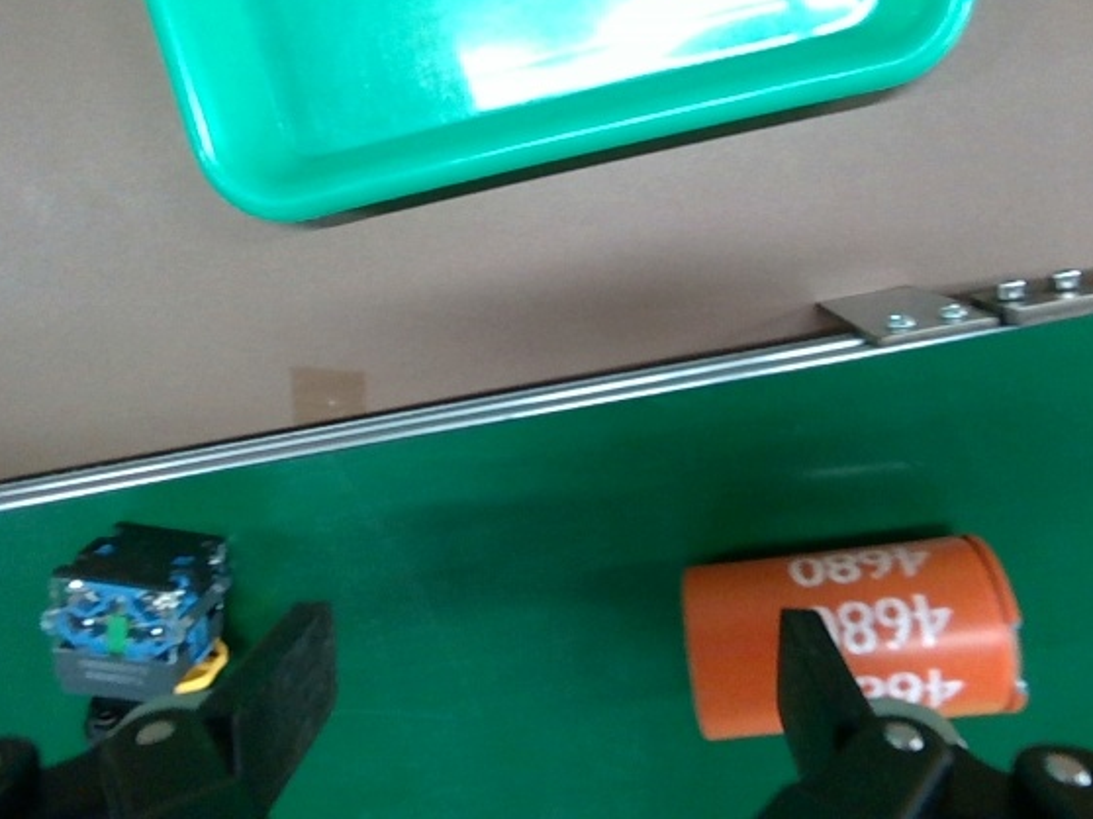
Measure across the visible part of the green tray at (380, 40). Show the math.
Actual span ≈ 24.6 cm
Opposite edges: (163, 48), (949, 48)
Span in pixels = 949 - 163 = 786 px
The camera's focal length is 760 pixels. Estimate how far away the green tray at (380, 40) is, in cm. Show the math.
Depth = focal length × actual span / span in pixels = 760 × 24.6 / 786 = 23.8 cm
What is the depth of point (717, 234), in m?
0.270
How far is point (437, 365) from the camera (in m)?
0.286
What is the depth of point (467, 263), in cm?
27.8
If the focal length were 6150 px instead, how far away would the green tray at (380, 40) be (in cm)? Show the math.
Depth = focal length × actual span / span in pixels = 6150 × 24.6 / 786 = 192.5 cm
